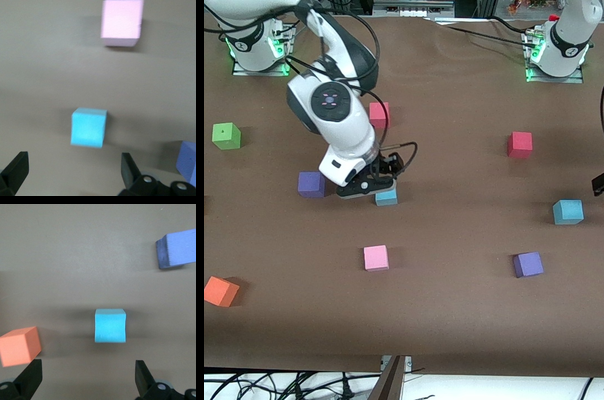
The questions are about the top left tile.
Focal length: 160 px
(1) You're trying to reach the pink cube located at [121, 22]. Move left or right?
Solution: right
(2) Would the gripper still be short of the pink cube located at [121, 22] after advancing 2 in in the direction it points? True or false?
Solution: true
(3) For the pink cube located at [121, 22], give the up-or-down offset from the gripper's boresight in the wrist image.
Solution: 6.8 in up
